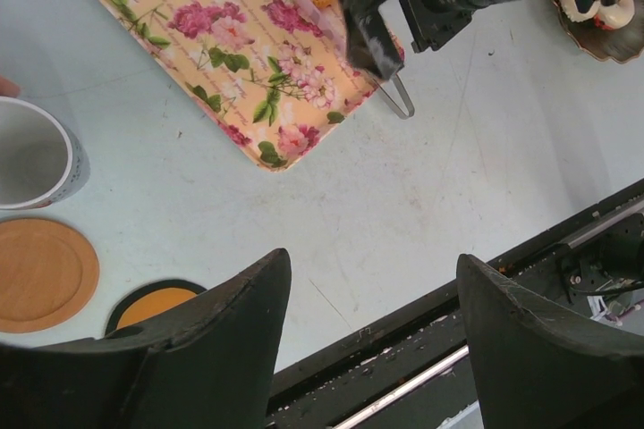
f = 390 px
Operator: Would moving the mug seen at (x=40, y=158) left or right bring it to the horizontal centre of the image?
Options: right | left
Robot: right
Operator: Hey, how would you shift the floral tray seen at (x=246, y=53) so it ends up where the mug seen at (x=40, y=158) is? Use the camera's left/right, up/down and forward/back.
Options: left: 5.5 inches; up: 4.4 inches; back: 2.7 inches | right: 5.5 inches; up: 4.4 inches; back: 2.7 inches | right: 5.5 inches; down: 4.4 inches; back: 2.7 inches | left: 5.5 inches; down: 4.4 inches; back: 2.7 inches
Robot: left: 5.5 inches; down: 4.4 inches; back: 2.7 inches
